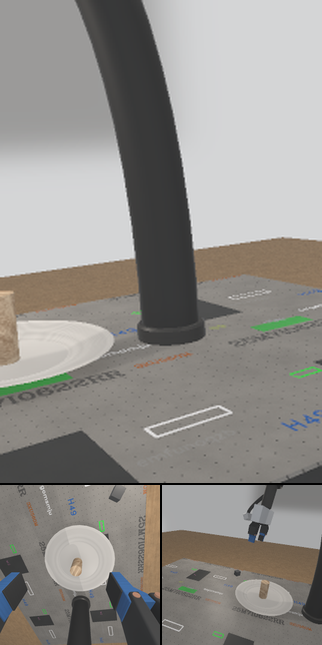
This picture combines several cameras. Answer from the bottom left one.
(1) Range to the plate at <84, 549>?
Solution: about 33.2 centimetres
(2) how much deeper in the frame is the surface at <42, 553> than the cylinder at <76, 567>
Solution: about 7.6 centimetres
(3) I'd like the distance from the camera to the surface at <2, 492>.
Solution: about 27.5 centimetres
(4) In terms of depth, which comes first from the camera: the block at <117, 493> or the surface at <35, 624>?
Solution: the block at <117, 493>
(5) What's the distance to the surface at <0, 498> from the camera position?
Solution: about 28.1 centimetres
